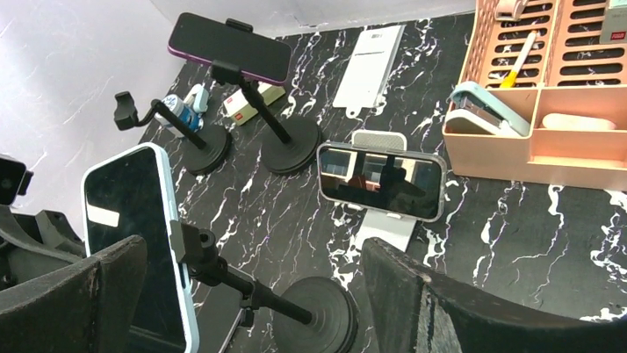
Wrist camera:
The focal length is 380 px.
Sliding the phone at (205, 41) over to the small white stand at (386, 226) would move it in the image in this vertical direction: down.
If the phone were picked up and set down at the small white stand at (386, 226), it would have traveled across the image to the right.
